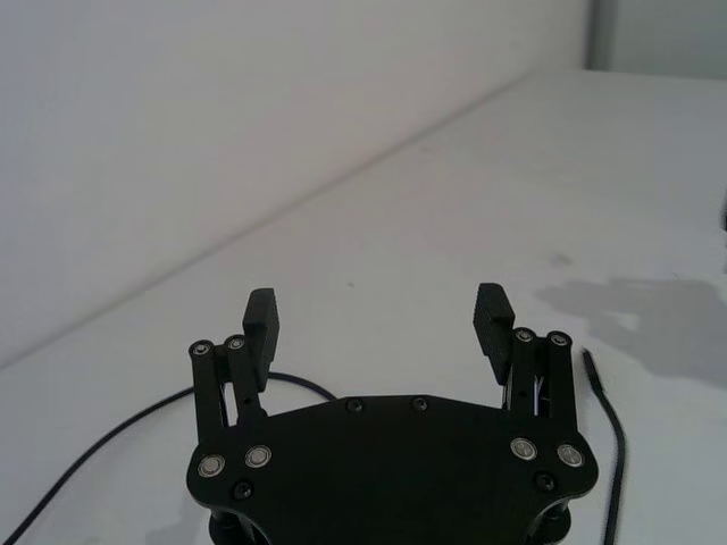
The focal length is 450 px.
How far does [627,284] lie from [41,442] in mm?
556

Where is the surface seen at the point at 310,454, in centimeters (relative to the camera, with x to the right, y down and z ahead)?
(-1.5, 5.1, 11.9)

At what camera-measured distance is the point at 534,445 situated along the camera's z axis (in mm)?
119

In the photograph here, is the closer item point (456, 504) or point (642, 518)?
point (456, 504)

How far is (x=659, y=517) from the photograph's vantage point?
267 millimetres

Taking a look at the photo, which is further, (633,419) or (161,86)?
(161,86)

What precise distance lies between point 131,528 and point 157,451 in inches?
2.67

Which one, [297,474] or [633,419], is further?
[633,419]

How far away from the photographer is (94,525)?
0.33 metres

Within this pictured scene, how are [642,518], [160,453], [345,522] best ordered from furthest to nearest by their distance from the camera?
[160,453], [642,518], [345,522]

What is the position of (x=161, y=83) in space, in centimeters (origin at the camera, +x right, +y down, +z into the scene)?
(-21.5, -19.2, 46.8)

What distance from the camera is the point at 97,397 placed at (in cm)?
43.4

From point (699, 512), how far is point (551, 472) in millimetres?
232

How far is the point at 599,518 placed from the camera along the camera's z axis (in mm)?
275

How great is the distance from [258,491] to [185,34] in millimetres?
484

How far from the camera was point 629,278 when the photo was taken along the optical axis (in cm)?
42.2

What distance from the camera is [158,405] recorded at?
16.55 inches

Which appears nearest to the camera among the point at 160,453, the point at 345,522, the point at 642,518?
the point at 345,522

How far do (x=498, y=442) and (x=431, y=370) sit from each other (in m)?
0.28

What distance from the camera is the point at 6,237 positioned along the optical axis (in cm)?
43.6

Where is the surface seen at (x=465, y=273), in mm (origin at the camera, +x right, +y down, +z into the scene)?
(105, 8, 474)

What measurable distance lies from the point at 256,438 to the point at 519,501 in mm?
70

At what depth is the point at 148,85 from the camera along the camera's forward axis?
0.46 meters
